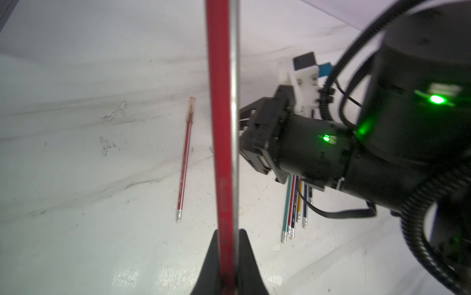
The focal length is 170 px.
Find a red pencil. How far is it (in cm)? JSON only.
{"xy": [192, 98], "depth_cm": 30.8}
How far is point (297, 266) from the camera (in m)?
0.30
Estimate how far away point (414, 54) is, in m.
0.07
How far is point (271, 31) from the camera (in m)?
0.40
